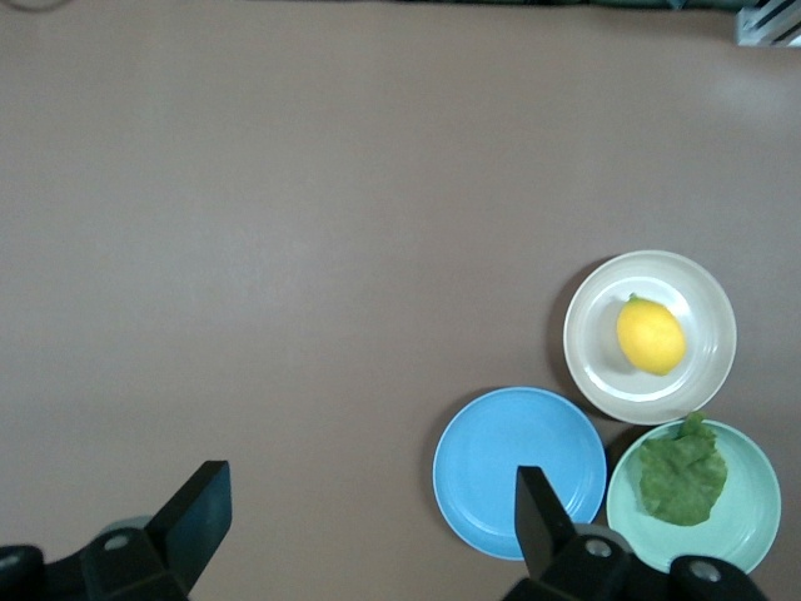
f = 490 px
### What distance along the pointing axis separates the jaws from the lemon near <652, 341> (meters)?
0.343

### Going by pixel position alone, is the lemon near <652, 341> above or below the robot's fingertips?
above

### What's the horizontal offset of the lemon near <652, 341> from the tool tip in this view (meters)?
right by 0.270

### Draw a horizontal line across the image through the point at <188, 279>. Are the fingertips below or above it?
below

